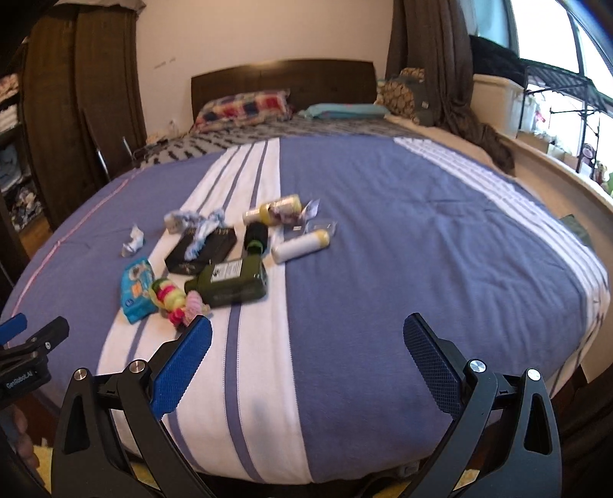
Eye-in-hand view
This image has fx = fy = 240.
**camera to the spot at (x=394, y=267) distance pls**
About 23 centimeters

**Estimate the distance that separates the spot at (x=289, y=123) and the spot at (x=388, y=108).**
About 82 centimeters

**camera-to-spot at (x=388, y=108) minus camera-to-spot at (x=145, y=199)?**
About 96 centimeters

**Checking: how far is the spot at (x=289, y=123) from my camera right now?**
About 118 centimeters

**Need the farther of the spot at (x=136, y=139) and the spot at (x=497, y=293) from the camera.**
The spot at (x=136, y=139)

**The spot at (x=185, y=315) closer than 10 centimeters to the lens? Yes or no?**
No

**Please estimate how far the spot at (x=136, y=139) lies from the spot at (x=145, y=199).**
About 169 centimeters

